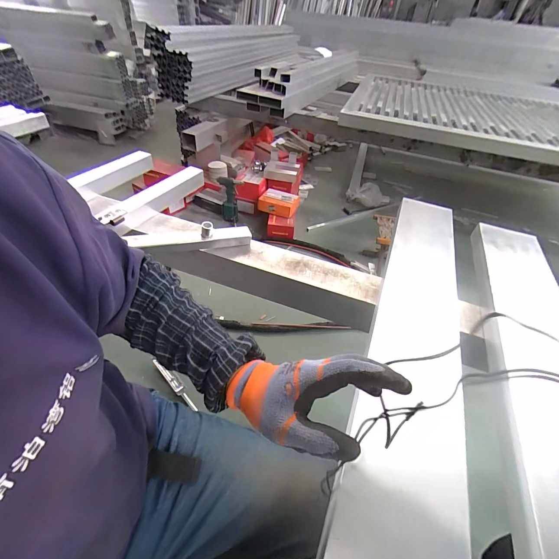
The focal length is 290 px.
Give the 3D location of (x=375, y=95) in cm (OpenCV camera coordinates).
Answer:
(70.8, -136.1, 216.7)

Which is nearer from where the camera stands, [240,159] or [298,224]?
[298,224]

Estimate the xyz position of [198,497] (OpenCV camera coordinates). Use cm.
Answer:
(-11.1, 29.9, 40.3)

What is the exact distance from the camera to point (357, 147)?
255.7 cm

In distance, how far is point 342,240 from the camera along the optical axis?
5.480 ft

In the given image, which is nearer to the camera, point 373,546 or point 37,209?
point 37,209

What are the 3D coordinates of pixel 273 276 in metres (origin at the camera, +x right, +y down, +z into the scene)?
(-0.014, -0.007, 0.705)

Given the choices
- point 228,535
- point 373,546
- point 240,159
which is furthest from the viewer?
point 240,159

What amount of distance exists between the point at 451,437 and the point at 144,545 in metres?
0.43

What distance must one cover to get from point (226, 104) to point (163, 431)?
2018mm

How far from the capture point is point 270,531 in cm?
39.2

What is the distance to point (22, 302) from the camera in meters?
0.18

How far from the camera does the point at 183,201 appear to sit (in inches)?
67.38

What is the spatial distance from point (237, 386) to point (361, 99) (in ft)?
6.88

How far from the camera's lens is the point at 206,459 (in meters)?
0.42

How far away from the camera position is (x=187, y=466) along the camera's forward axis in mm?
414

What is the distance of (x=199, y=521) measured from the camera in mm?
393

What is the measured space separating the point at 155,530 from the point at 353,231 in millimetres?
1604

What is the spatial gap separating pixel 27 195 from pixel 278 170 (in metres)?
1.66

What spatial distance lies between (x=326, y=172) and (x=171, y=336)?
2245mm

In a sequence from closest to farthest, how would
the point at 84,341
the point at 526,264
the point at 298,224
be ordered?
1. the point at 84,341
2. the point at 526,264
3. the point at 298,224

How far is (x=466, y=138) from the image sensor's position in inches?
61.84
